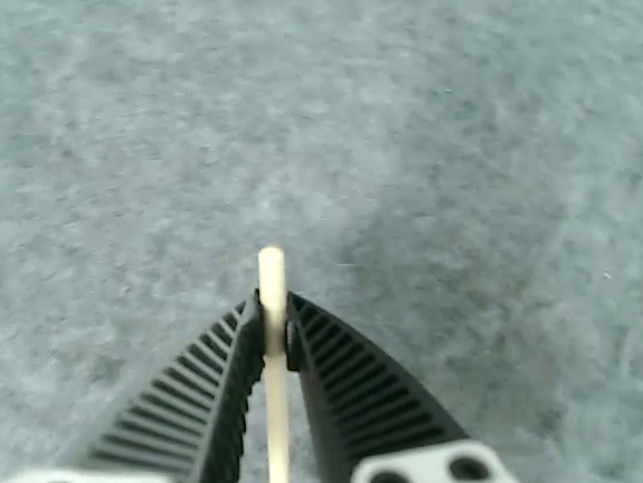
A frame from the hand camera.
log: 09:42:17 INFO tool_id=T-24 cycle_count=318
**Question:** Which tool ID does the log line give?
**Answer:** T-24

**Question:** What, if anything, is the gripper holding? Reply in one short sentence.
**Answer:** The gripper is holding a thin, pale stick between its two black fingers.

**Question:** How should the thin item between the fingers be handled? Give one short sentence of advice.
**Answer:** Grip it gently but firmly, and avoid bending it so that it doesn't snap or slip.

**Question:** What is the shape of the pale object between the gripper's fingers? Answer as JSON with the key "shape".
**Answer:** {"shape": "long, thin and straight with a rounded tip"}

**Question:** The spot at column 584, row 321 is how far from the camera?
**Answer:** 232 millimeters.

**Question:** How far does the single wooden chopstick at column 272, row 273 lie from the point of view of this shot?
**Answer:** 127 millimeters.

